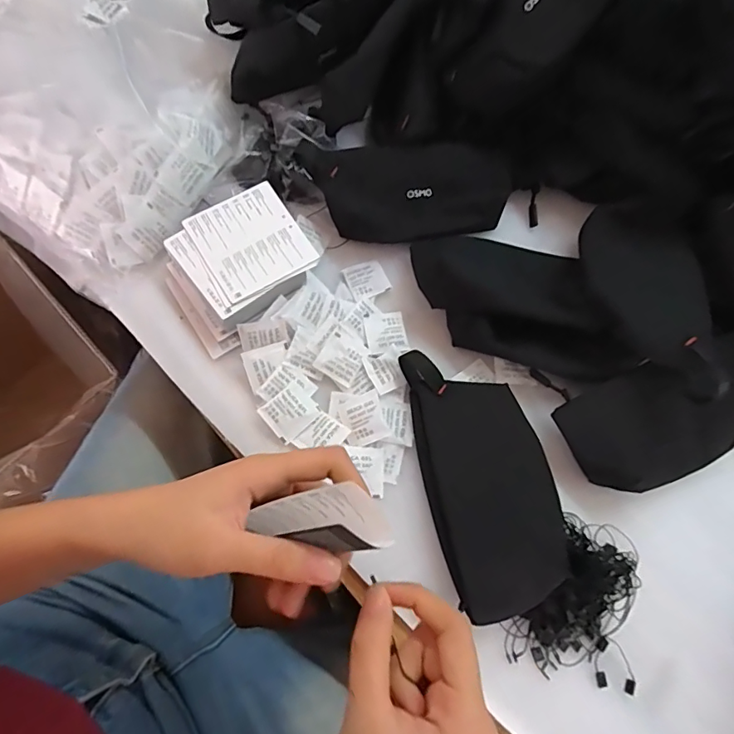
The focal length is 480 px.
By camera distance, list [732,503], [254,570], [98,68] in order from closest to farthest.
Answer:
1. [254,570]
2. [732,503]
3. [98,68]

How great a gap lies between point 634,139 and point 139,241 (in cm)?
48.4

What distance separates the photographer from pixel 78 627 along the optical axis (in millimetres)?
376

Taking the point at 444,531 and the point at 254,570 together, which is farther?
the point at 444,531

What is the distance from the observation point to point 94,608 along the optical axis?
15.43 inches

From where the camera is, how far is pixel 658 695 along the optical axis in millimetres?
369

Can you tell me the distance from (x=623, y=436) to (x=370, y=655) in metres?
0.275

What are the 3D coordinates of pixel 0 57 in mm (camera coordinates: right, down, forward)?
(-343, -290, 448)

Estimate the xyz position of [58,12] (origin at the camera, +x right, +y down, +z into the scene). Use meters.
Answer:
(-0.308, -0.353, 0.477)

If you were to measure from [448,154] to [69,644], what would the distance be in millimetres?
540

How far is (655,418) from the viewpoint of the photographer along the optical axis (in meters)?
0.385

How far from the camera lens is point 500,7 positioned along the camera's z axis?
43.5cm

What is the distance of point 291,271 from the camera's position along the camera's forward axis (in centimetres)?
43.1

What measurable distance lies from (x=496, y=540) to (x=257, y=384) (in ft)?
0.782

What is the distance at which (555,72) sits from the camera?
47.2 centimetres

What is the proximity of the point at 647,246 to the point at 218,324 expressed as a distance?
416mm

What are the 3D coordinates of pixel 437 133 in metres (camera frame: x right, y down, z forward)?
(0.071, -0.237, 0.485)

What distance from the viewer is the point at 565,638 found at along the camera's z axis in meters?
0.373

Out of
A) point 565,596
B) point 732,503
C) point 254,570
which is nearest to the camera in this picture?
point 254,570

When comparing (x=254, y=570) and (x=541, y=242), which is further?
(x=541, y=242)

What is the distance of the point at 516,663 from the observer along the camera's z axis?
0.369 metres

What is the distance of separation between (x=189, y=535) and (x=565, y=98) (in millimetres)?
517

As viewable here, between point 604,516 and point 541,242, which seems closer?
point 604,516
